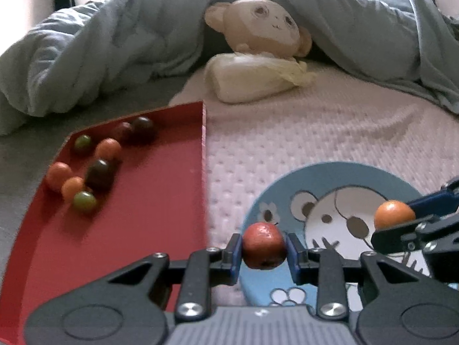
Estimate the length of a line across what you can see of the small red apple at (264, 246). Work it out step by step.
Actual size ≈ 2.9 cm
Edges: (264, 222), (264, 269)
Size in the image = 269 − 222 = 47 px
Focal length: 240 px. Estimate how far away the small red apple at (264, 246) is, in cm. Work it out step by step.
Distance from the camera = focal length × actual size / size in the image = 240 × 2.9 / 47 = 14.8 cm
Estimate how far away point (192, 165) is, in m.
0.281
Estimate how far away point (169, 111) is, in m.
0.326
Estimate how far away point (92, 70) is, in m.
0.362
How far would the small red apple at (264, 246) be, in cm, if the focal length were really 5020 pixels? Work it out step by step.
Distance from the camera = focal length × actual size / size in the image = 5020 × 2.9 / 47 = 309.7 cm
